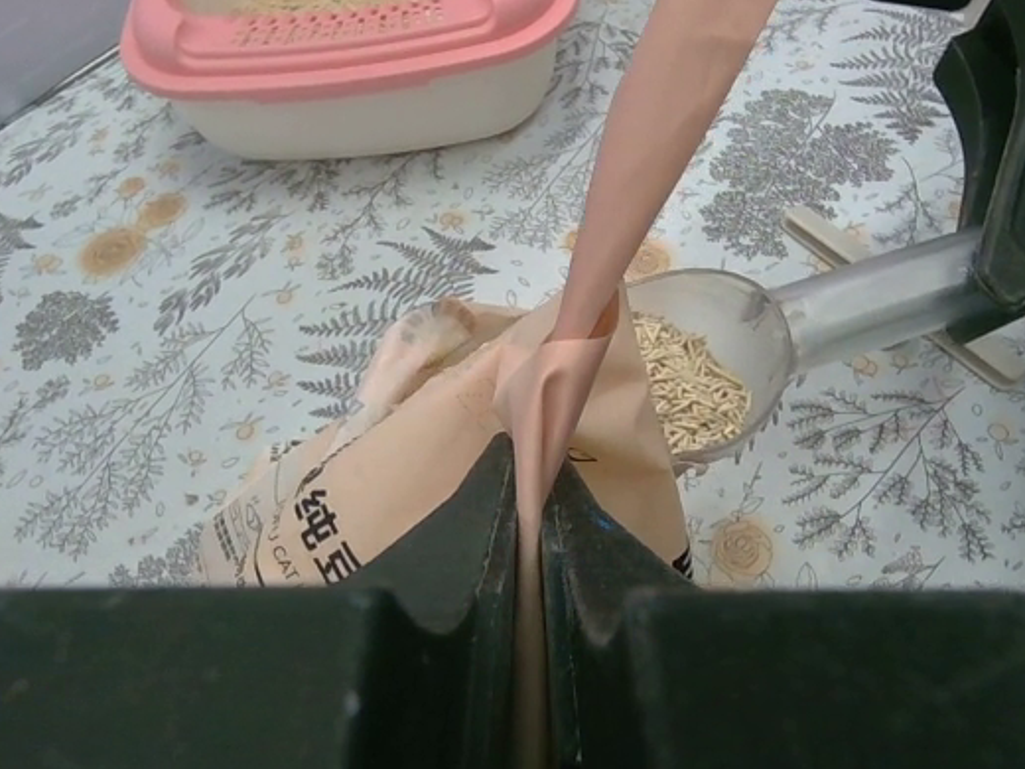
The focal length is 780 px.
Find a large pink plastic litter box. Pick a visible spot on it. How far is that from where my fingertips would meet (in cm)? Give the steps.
Where the fingertips would meet: at (531, 459), depth ≈ 14.9 cm
Large pink plastic litter box: at (450, 64), depth ≈ 42.0 cm
Ahead = object depth - fingertip depth = 42.0 - 14.9 = 27.1 cm
Right of the fingertips ≈ -4.7 cm
Down from the fingertips ≈ -18.3 cm
Total distance = √(ahead² + right² + down²) = √(27.1² + (-4.7)² + (-18.3)²) = 33.0 cm
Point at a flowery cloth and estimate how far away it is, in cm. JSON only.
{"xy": [152, 308], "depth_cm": 44.7}
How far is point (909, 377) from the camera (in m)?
0.382
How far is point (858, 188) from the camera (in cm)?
45.7
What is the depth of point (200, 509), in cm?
37.2
